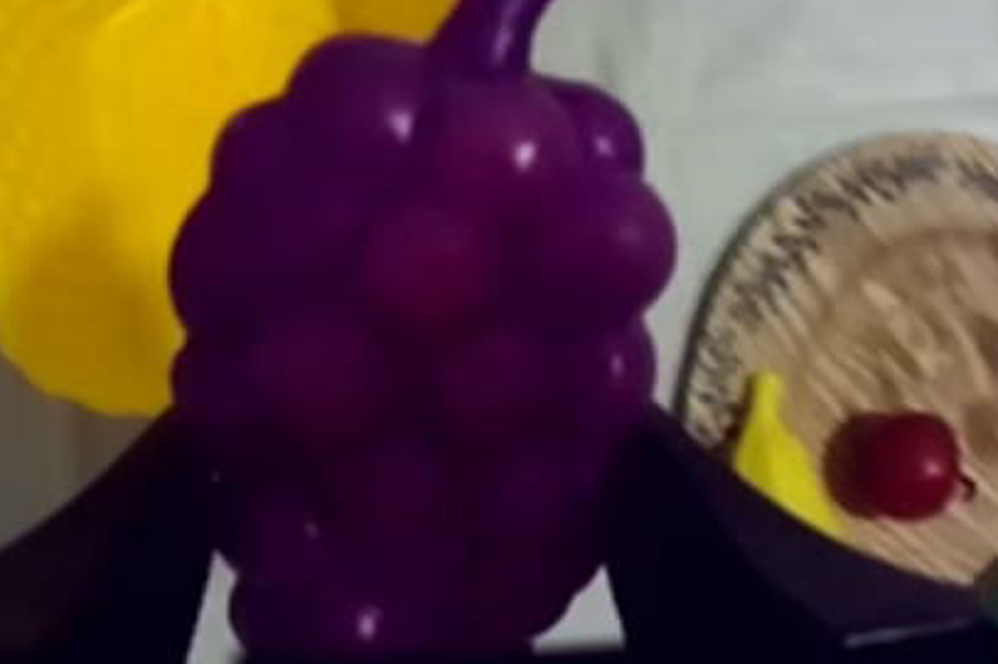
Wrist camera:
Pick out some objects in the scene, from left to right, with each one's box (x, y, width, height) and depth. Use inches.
yellow toy banana: [733, 371, 110, 170]; 14.4 in
red toy fruit: [853, 413, 113, 108]; 14.1 in

